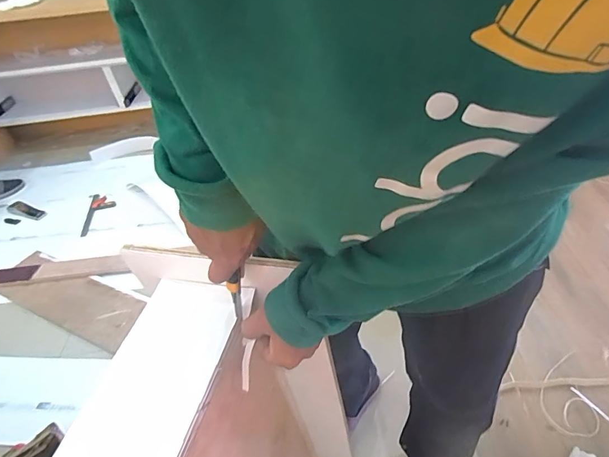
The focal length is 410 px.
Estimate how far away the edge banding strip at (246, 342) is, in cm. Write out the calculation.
Endpoints: (241, 288), (248, 390)
Real span ≈ 11.8 cm
Span in pixels = √((248 - 241)² + (390 - 288)²) = 102 px
Depth = focal length · real span / span in pixels = 410 · 11.8 / 102 = 47.4 cm
